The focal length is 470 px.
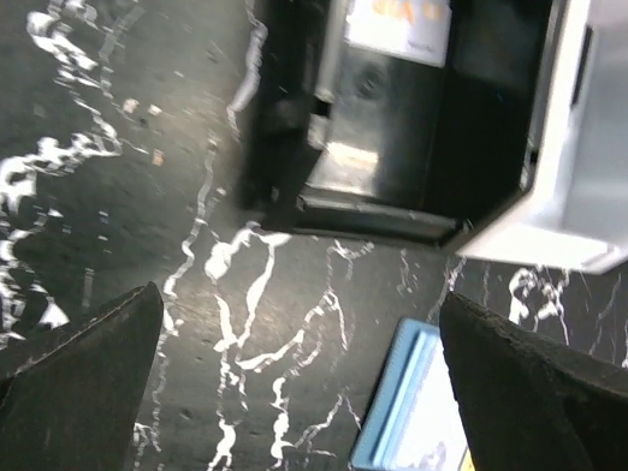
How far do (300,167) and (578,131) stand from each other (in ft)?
0.78

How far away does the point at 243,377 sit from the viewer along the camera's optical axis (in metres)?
0.27

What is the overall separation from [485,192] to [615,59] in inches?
6.08

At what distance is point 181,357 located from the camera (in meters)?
0.26

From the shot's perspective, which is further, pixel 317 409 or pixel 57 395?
pixel 317 409

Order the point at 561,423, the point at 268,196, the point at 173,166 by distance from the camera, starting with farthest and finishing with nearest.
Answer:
the point at 268,196, the point at 173,166, the point at 561,423

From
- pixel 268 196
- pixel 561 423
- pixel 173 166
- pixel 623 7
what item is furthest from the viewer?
pixel 623 7

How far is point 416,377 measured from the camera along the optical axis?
0.31 m

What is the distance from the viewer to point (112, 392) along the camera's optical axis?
11.1 centimetres

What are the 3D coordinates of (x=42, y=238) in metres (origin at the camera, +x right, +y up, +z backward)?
(-0.133, -0.001, -0.227)

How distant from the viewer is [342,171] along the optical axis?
0.894ft

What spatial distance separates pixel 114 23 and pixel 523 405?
23.5cm

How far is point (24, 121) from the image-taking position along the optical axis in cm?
21.7

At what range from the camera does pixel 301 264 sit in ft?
0.91

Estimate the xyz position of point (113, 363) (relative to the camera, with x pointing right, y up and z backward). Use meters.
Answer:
(-0.048, -0.031, -0.112)

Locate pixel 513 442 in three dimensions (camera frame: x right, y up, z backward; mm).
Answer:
(41, -43, -97)

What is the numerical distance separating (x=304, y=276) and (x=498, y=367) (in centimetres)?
18.1

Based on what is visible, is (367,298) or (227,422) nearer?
(227,422)

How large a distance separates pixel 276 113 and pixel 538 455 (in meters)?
0.18

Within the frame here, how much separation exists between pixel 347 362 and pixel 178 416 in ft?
0.34

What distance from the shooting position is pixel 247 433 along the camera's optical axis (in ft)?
0.92

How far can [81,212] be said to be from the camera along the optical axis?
0.759ft

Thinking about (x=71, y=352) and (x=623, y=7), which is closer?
(x=71, y=352)
